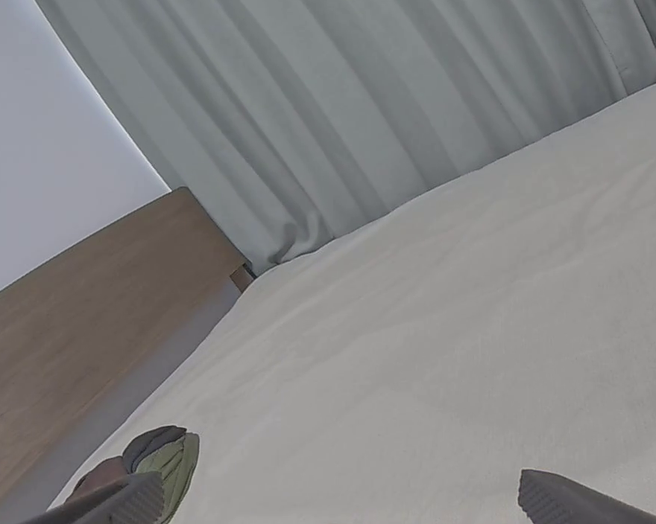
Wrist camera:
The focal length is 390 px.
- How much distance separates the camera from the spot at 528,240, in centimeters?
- About 49.8 centimeters
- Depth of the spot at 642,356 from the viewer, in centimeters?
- About 23.2 centimeters
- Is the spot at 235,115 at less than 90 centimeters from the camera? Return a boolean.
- False
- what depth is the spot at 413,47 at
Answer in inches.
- About 37.2 inches
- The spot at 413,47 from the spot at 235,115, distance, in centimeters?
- About 62.0 centimeters
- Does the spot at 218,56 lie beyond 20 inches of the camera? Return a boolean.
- True
